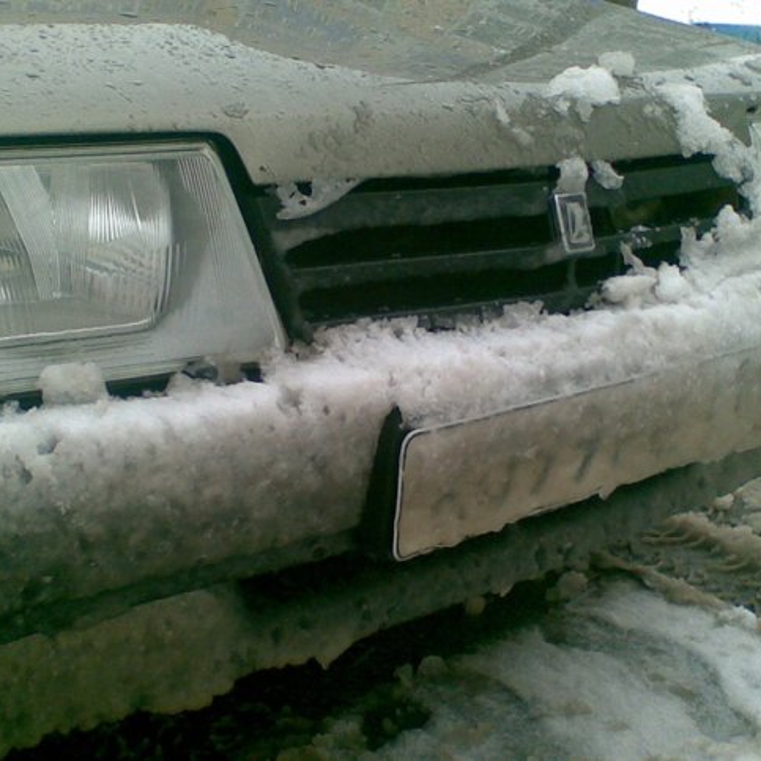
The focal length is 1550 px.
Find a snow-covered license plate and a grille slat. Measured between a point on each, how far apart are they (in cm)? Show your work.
Snow-covered license plate: at (579, 446), depth ≈ 143.4 cm
Grille slat: at (473, 241), depth ≈ 147.1 cm
Offset across the image ≈ 21.5 cm
Depth offset = 147.1 - 143.4 = 3.7 cm
Distance = √(offset across the image² + depth offset²) = √(21.5² + 3.7²) = 21.8 cm
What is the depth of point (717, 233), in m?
1.661
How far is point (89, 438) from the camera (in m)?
1.201
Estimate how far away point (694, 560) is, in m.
1.976
